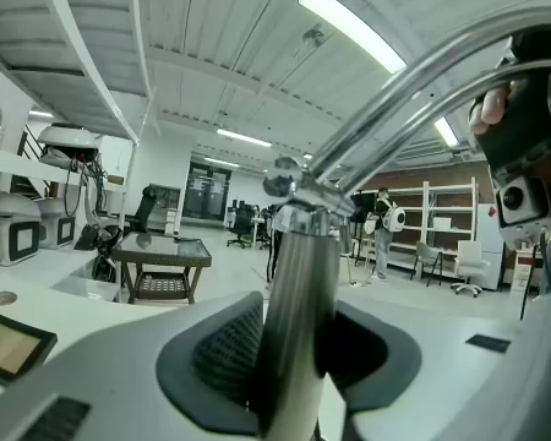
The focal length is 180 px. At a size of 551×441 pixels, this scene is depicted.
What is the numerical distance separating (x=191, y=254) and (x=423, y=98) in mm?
3334

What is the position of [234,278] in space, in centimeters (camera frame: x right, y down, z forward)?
(-54.8, 78.7, 244.3)

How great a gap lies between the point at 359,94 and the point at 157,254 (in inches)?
120.66

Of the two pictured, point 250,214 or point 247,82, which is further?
point 250,214

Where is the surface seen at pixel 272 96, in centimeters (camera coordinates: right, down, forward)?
(-5.3, -179.9, 232.1)

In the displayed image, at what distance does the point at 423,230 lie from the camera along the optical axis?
10.259ft

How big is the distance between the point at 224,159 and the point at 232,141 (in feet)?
1.656

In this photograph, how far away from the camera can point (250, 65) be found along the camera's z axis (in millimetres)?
1906

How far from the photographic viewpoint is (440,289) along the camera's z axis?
2316 millimetres

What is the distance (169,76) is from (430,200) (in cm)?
550.3

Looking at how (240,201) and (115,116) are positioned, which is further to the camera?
(240,201)

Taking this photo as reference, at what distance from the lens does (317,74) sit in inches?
76.10

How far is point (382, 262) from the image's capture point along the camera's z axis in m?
3.011

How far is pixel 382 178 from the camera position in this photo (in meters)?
4.423

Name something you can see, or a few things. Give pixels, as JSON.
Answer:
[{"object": "knurled pivot joint", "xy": [288, 179]}]

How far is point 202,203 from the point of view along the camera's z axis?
14.876 ft

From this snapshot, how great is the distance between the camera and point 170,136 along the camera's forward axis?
161.11 inches

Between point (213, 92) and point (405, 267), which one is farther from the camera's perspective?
point (405, 267)
